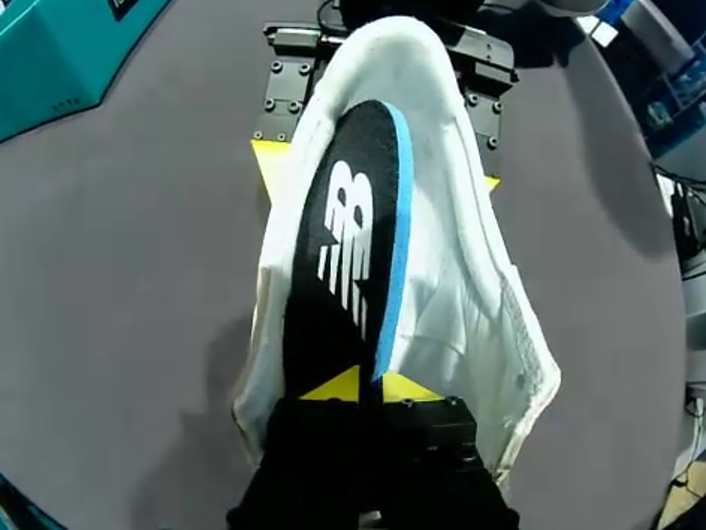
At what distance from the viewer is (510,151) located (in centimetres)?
21.3

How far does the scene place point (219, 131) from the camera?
0.20 meters

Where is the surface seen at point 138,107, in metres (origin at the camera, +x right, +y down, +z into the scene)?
(-0.193, -0.133, 0.205)

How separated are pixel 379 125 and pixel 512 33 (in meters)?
0.32

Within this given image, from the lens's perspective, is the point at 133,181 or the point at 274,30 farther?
the point at 133,181

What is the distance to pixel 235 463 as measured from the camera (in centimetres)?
15.3

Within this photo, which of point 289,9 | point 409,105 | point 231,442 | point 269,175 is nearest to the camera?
point 409,105

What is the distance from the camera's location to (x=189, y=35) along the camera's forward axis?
227mm

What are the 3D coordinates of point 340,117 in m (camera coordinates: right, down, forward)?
(-0.006, -0.054, 0.108)

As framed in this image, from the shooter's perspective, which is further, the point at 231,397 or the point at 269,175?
the point at 231,397

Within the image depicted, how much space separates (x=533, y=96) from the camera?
9.14 inches

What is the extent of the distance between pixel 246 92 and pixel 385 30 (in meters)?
0.17

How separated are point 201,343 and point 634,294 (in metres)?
0.33

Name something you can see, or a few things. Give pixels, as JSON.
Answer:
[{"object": "black insole", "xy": [346, 246]}]

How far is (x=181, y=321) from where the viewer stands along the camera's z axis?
6.75 inches

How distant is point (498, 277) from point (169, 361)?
0.18m

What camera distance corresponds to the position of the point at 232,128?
0.665ft

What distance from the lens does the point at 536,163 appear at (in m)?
0.21
